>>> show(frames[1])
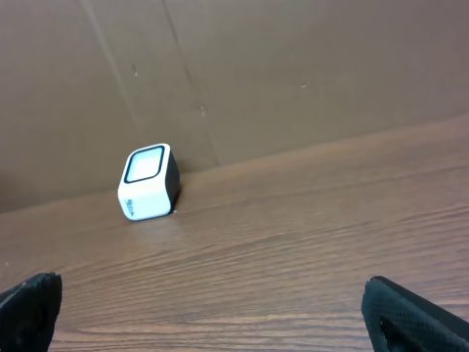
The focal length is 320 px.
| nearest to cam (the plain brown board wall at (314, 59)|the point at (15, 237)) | the plain brown board wall at (314, 59) |
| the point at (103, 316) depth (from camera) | 36.2 cm |
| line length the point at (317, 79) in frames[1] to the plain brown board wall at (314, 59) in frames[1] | 3.5 cm |
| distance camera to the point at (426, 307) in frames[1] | 7.4 cm |
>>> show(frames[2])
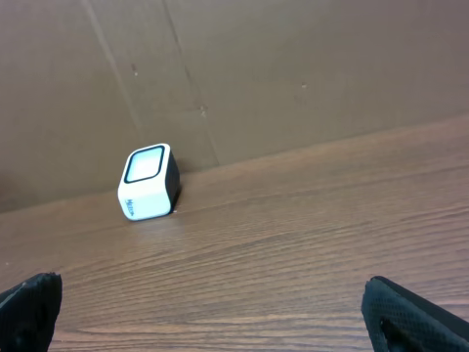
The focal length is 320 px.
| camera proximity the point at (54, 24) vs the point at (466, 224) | the point at (466, 224) |
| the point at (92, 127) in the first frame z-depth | 65.5 cm |
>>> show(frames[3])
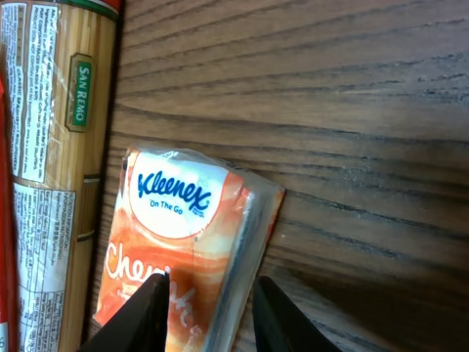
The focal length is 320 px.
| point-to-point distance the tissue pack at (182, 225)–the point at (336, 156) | 5.3 cm |
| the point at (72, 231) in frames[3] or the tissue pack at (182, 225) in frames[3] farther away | the point at (72, 231) in frames[3] |
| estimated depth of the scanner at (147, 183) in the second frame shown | 52.1 cm |
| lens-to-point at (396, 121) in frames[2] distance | 57.1 cm |
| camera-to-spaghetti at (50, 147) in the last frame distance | 13.2 cm |
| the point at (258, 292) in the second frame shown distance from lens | 33.3 cm |
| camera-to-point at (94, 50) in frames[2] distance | 57.9 cm |
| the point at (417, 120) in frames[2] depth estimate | 56.7 cm |
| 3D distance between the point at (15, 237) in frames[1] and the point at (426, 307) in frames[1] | 76.1 cm |
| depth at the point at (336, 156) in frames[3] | 10.1 cm |
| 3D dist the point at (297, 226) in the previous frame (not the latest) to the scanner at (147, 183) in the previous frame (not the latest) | 25.4 cm |
